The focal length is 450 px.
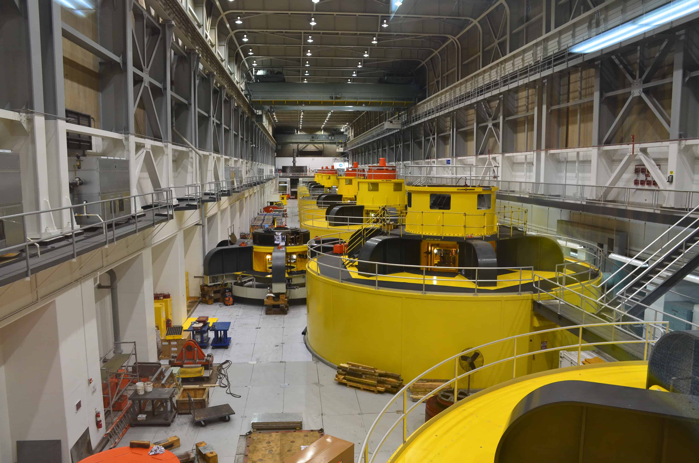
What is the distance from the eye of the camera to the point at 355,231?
1652cm

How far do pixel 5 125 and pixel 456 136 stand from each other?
30256 millimetres

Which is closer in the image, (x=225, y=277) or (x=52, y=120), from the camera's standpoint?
(x=52, y=120)

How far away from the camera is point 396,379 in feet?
38.9

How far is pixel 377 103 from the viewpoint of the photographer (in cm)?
4703

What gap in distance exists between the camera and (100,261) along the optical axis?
32.3 feet

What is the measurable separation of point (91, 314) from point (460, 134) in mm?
29069

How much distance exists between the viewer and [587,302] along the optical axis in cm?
1080

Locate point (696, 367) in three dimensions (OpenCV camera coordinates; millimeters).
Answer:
(2540, 997, 3314)

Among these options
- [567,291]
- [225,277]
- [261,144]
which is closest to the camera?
[567,291]

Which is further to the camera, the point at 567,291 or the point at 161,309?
the point at 161,309

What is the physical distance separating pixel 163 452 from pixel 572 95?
69.1 feet

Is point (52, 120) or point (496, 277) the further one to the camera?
point (496, 277)

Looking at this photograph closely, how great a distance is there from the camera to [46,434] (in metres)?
8.30

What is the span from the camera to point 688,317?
1411cm

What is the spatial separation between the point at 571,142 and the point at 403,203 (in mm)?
9190

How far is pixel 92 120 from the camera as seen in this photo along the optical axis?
1048cm

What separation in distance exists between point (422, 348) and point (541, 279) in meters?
4.02

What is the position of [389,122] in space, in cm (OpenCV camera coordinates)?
(417, -1140, 4719)

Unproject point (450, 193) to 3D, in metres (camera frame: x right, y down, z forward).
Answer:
(3.26, -1.23, 14.57)

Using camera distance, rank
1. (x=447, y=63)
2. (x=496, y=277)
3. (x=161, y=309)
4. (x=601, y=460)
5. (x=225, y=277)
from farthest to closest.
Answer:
(x=447, y=63) > (x=225, y=277) > (x=161, y=309) > (x=496, y=277) > (x=601, y=460)

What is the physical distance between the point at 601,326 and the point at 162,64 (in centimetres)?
1440

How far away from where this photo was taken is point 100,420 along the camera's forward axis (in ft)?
31.4
